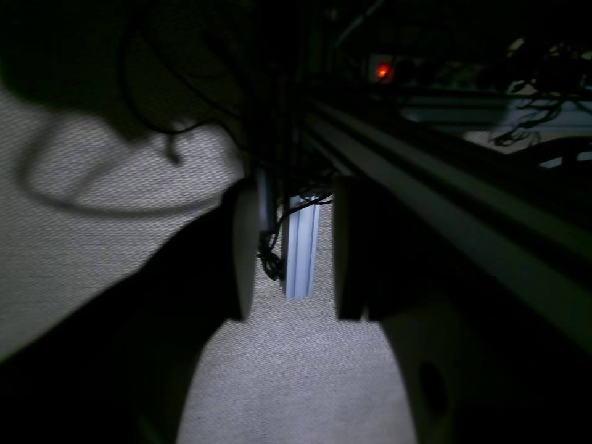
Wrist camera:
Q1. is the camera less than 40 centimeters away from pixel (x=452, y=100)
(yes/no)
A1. No

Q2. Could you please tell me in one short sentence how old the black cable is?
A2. I'm afraid the photo can't tell me the cable's age.

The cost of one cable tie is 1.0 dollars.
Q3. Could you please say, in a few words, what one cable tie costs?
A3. 1.0 dollars

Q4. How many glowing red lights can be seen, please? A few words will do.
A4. One red light.

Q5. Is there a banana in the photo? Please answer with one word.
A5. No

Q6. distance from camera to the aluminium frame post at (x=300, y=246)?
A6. The camera depth at the aluminium frame post at (x=300, y=246) is 65.8 centimeters.

